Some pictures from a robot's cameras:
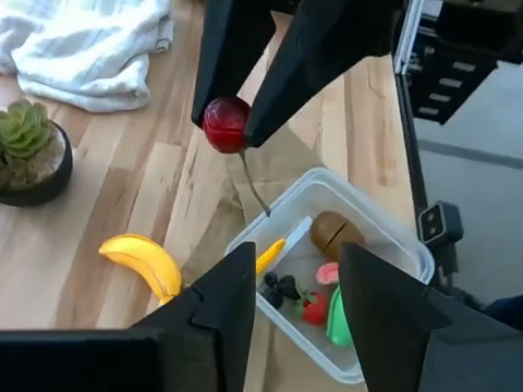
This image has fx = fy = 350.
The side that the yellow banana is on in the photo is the left.
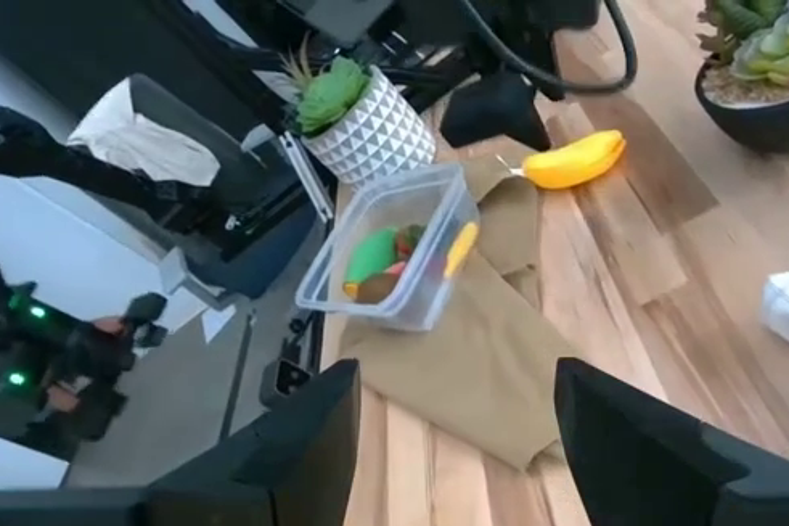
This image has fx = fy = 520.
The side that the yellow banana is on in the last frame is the right.
